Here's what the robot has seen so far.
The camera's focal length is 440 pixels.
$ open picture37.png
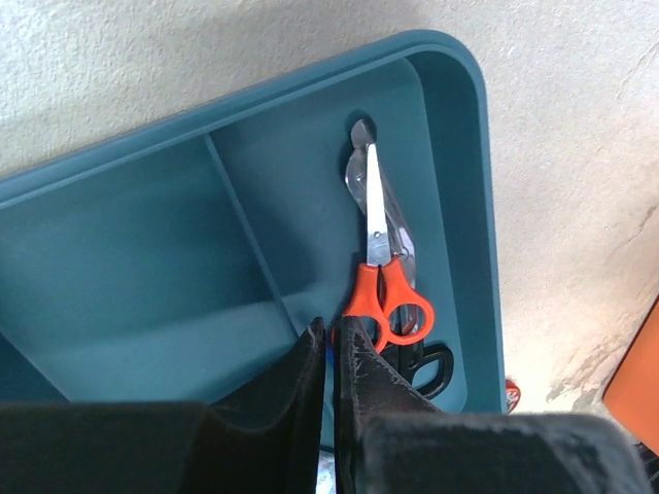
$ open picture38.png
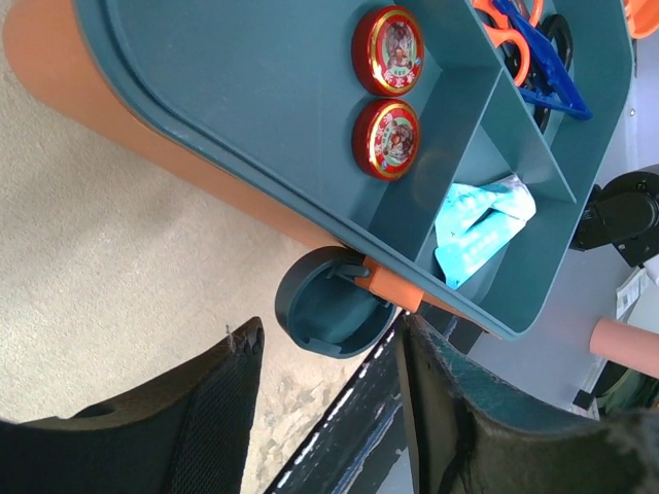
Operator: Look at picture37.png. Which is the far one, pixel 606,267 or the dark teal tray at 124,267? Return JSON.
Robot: {"value": "pixel 606,267"}
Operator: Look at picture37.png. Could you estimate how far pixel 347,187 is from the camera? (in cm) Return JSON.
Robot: {"value_cm": 14.8}
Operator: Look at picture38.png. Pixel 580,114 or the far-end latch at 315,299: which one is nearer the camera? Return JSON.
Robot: {"value": "far-end latch at 315,299"}
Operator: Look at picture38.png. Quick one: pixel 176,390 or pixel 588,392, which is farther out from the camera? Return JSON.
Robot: {"value": "pixel 588,392"}
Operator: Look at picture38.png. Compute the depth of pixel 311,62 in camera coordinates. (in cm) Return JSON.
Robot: {"value_cm": 12.2}
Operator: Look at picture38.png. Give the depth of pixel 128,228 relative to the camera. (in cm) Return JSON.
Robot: {"value_cm": 20.5}
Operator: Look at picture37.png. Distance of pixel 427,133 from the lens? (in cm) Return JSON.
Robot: {"value_cm": 15.5}
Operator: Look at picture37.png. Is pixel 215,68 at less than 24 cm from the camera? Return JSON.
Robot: {"value": true}
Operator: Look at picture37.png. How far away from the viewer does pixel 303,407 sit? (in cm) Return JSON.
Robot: {"value_cm": 8.0}
